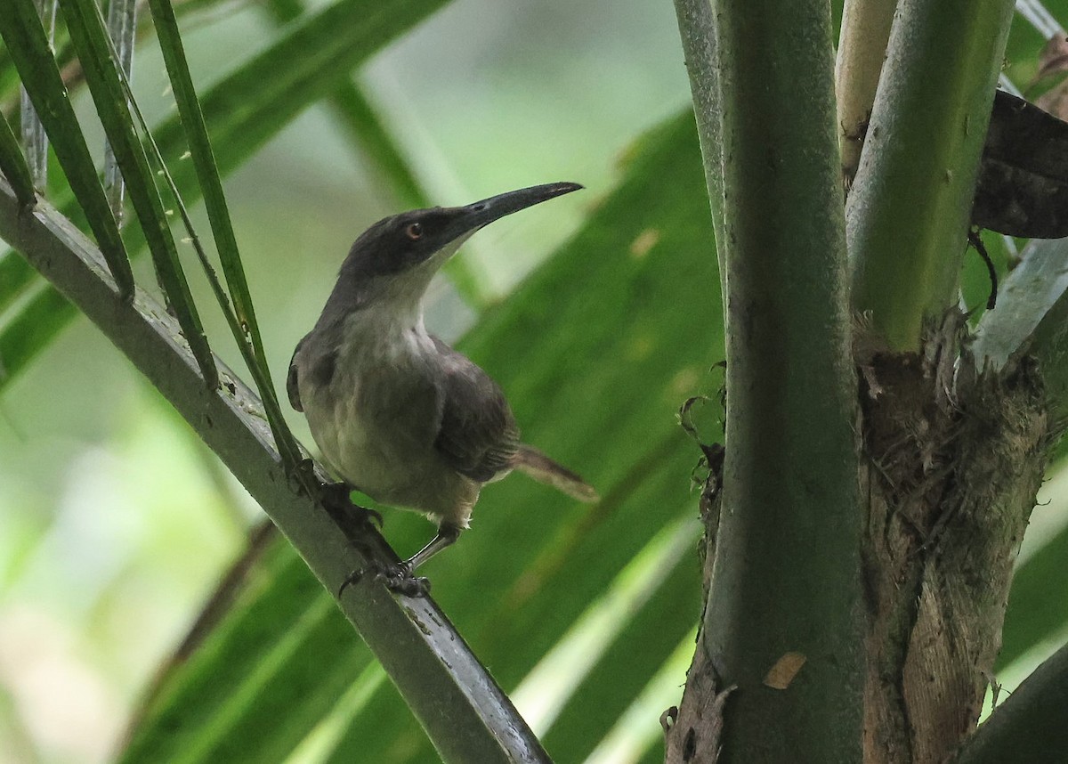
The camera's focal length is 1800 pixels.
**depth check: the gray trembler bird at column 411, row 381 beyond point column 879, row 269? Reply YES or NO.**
YES

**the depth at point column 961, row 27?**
Around 49.4 cm

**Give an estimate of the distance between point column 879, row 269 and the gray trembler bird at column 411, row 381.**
Around 27.4 cm

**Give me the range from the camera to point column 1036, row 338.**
Around 51.3 cm

